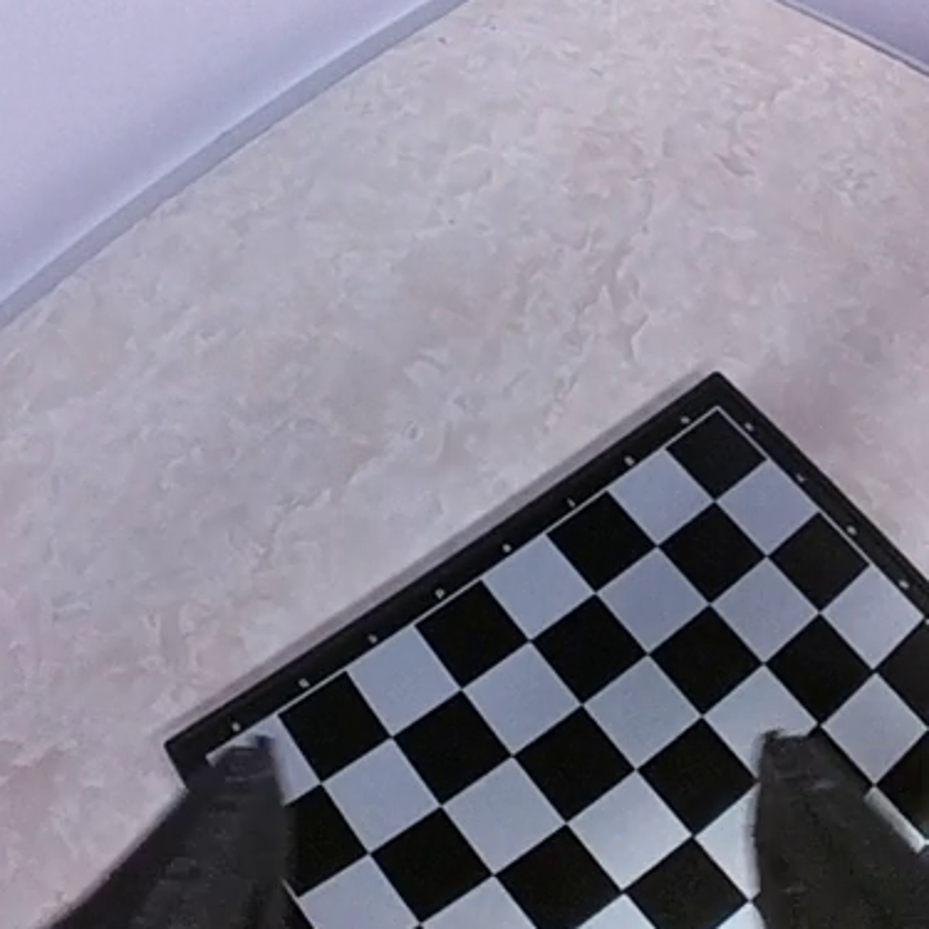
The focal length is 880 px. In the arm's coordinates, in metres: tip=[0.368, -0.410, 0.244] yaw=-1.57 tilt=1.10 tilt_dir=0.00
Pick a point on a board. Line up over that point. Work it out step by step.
Board: pixel (516, 749)
Where the gripper would land: (527, 872)
Error right in the image ≈ -0.003 m
Error up in the image ≈ 0.046 m
Image right, in the arm's axes = (cos(yaw), sin(yaw)) = (cos(-1.57), sin(-1.57)) = (0.001, -1.000)
Image up, in the arm's axes = (-sin(yaw), cos(yaw)) = (1.000, 0.001)
Move = error right × image right + error up × image up = -0.003 × (0.001, -1.000) + 0.046 × (1.000, 0.001) = (0.046, 0.003) m
Goal = tip + move = (0.368, -0.410) + (0.046, 0.003) = (0.414, -0.407) m
Distance to move = √(0.046² + 0.003²) = 0.046 m
Lined up already (within 0.02 m)? 0.046 ≥ 0.02, so no
